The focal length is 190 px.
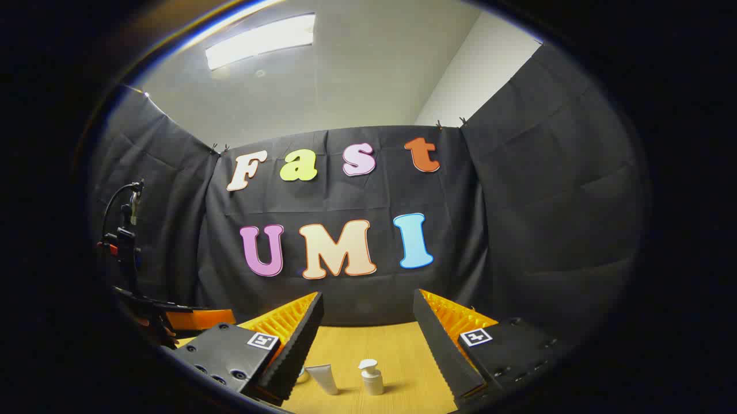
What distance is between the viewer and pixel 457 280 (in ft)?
2.721

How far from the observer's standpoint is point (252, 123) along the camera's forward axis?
6.888 feet

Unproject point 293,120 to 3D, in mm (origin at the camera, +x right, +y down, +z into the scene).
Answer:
(-1126, -1607, 2254)

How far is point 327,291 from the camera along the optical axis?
0.821m

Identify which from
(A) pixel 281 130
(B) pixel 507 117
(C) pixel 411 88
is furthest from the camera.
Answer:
(A) pixel 281 130

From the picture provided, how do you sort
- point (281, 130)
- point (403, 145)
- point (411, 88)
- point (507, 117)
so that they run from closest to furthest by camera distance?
point (507, 117) → point (403, 145) → point (411, 88) → point (281, 130)

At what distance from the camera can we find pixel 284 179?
100.1 centimetres

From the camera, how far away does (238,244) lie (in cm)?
86.9

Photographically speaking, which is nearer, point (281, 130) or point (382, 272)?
point (382, 272)

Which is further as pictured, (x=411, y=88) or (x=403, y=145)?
(x=411, y=88)

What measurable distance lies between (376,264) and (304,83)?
2372 mm

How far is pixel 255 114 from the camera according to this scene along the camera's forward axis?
191.2cm

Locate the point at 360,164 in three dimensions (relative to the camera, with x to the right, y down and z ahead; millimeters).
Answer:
(-45, -338, 1046)

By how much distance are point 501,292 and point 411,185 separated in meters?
0.858

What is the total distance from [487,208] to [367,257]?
2.421 ft

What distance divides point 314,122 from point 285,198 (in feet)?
6.846

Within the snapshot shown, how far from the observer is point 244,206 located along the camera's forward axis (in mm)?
935

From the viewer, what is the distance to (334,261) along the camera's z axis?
86.3 cm

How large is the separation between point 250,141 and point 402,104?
2.601 m

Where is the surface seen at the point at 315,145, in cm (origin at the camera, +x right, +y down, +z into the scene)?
(-34.8, -51.7, 109.0)

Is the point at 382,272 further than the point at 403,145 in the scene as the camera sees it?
No

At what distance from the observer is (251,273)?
829 millimetres

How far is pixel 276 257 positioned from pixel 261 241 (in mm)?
138
